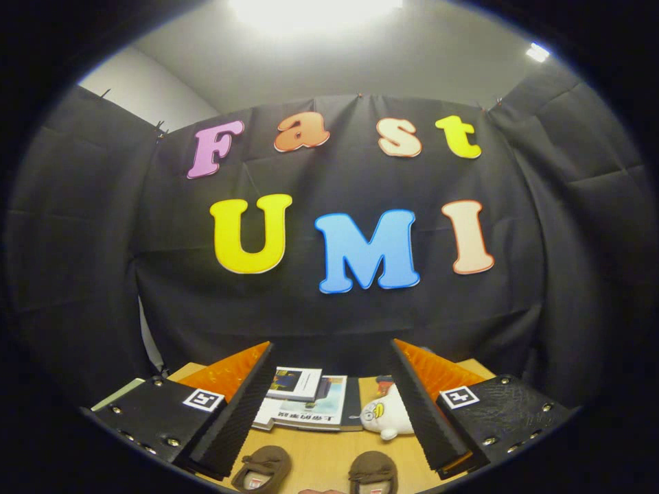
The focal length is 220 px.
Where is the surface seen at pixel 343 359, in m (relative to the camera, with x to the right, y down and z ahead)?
(0.049, 0.464, 0.714)

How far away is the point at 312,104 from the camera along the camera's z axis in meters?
0.888

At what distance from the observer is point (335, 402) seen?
1.400 ft

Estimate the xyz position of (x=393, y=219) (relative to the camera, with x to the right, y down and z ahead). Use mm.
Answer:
(224, -113, 761)

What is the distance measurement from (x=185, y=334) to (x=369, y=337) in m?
0.775

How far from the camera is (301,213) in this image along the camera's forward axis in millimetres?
801

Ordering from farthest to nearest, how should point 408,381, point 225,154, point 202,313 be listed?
point 225,154 → point 202,313 → point 408,381

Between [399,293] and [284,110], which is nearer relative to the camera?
[399,293]

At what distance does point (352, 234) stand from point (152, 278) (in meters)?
0.941

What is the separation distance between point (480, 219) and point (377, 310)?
563 mm

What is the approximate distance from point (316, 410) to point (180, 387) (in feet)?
1.634

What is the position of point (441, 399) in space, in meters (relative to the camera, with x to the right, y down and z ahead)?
(0.044, 0.068, 0.060)

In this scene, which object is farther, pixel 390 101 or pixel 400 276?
pixel 390 101

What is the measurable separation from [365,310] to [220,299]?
1.799 ft

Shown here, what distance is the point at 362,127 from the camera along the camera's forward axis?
2.740 ft

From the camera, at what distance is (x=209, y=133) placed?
92.2cm

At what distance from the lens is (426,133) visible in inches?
31.88

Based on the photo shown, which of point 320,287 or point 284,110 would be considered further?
point 284,110

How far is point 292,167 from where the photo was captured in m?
0.834

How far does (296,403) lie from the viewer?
0.422m

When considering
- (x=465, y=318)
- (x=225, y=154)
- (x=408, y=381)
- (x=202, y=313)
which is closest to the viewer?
(x=408, y=381)

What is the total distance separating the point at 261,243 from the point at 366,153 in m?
0.568

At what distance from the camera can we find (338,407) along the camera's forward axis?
40.4cm
